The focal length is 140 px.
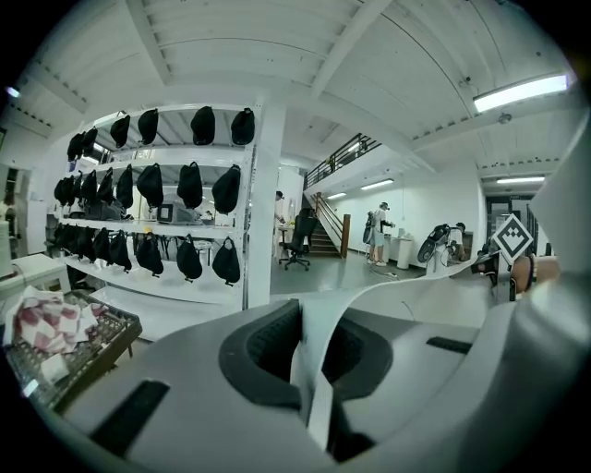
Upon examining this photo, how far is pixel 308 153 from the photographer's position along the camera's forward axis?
638.4 centimetres

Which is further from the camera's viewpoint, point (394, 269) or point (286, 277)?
point (394, 269)

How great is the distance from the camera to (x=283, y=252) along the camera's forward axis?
3.13 metres

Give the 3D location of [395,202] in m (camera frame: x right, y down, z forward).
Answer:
(2.790, -0.907, 3.479)

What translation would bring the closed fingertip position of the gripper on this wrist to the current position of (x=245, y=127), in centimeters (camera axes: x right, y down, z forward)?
(-31.6, -67.2, 55.6)

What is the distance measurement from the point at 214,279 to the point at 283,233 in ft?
5.46

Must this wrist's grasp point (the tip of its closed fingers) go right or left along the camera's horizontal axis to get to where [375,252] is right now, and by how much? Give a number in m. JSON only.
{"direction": "right", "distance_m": 1.909}

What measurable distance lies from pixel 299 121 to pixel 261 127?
207.82 inches

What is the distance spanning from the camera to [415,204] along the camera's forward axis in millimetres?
2920

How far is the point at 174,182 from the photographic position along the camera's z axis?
104.0 cm

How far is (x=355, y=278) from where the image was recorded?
2.23 meters

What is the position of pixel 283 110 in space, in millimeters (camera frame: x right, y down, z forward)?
(-160, -1386, 1251)

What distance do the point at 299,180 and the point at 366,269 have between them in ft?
8.62

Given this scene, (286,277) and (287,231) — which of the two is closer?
(286,277)

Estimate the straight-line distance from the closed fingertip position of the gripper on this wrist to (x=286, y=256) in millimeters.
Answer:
3081

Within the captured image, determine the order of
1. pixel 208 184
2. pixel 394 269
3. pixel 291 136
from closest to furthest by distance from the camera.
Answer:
pixel 208 184
pixel 394 269
pixel 291 136

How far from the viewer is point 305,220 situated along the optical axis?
237.9 cm

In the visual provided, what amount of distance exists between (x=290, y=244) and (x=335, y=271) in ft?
3.34

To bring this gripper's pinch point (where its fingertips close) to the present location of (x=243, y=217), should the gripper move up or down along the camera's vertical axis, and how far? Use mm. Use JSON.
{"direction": "up", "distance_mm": 153}

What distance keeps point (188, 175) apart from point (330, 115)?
1.83m

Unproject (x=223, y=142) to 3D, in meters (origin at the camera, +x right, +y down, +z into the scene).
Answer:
(-0.733, -0.896, 1.121)

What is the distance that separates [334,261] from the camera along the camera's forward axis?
3.33 m

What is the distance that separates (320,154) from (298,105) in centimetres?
571.5

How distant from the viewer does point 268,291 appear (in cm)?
135.5

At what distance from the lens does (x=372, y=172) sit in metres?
3.31

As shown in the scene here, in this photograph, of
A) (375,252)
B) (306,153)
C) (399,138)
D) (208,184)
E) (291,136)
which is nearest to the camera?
(208,184)

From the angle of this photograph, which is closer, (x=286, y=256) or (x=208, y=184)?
(x=208, y=184)
